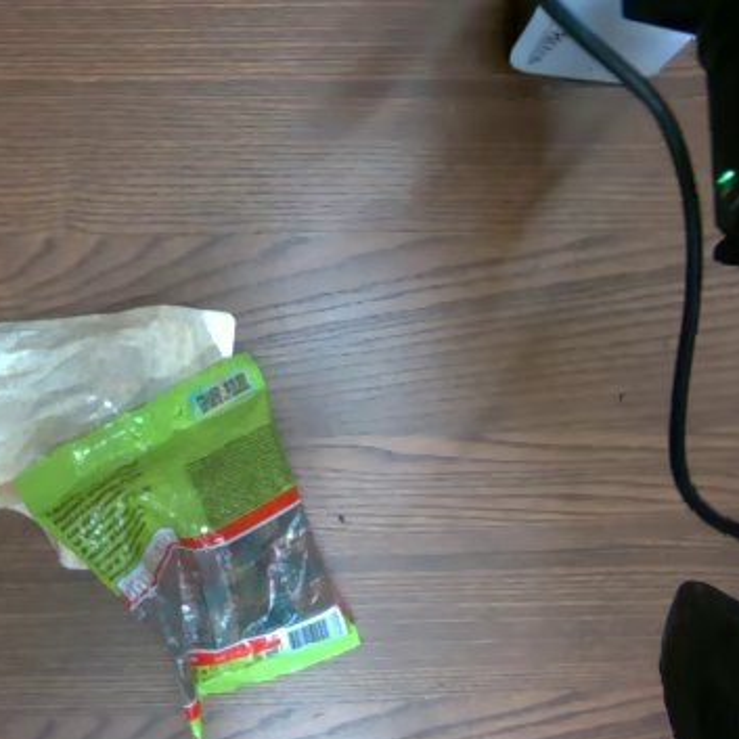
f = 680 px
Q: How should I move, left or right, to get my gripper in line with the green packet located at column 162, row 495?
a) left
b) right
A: a
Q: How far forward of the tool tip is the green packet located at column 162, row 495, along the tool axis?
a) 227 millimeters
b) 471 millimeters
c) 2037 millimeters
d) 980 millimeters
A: a
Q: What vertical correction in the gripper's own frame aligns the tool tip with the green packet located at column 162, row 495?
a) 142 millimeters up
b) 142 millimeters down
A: b
